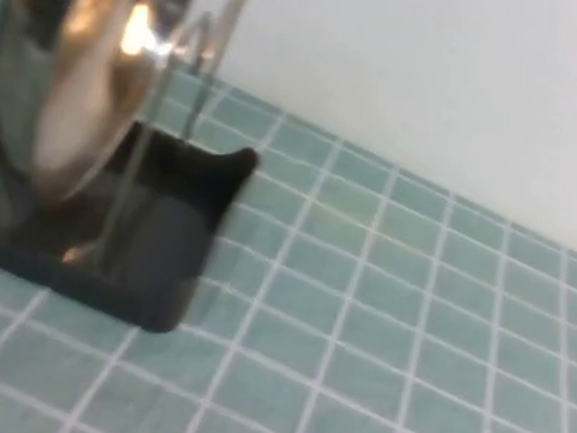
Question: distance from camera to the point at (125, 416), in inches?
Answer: 15.5 in.

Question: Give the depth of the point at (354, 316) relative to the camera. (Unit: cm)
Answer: 50.4 cm.

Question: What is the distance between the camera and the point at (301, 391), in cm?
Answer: 44.4 cm.

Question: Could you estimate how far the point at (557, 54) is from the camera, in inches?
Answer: 23.2 in.

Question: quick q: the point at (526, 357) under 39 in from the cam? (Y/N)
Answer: Y.

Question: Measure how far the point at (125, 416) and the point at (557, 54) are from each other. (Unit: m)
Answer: 0.383 m.

